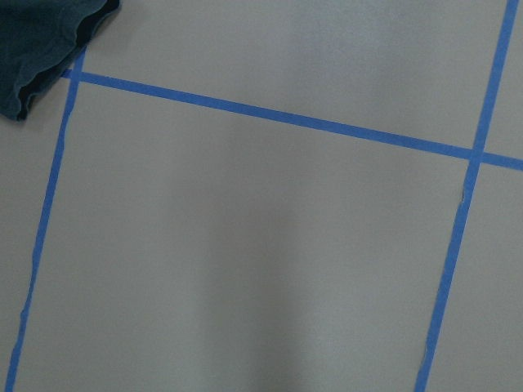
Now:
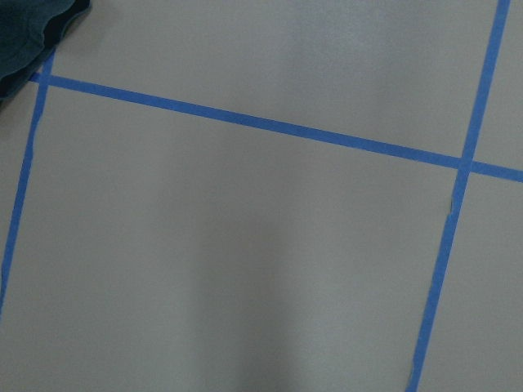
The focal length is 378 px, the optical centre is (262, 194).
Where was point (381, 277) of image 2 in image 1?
[395, 263]
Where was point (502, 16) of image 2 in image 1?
[511, 15]
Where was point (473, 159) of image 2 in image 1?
[484, 150]
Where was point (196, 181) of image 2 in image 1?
[218, 171]
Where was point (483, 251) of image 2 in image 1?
[494, 238]
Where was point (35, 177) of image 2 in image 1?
[66, 167]
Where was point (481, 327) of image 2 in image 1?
[492, 312]
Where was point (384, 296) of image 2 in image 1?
[398, 281]
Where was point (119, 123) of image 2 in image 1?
[146, 117]
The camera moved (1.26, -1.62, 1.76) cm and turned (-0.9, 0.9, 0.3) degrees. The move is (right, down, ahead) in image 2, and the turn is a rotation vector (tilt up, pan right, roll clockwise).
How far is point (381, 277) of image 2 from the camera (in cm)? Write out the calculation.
In image 1: (395, 263)
Lens distortion: small
Corrected for the turn = (395, 263) rotated by (0.9, -0.9, -0.3) degrees = (388, 256)
Disparity in y = 256 - 277 = -21 px
Pixels from centre = 256 - 194 = 62 px
Depth = (focal length * move down - pixels from centre * move ahead) / disparity = (378 * (-1.62) - 62 * 1.76) / (-21) = (-612.36 - 109.12) / (-21) = -721.48 / (-21) = 34.4 cm
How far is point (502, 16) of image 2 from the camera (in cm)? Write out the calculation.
In image 1: (511, 15)
Lens distortion: small
Corrected for the turn = (511, 15) rotated by (0.9, -0.9, -0.3) degrees = (503, 8)
Disparity in y = 8 - 16 = -8 px, too small to triangulate
Estimated depth ~ 33.0 cm
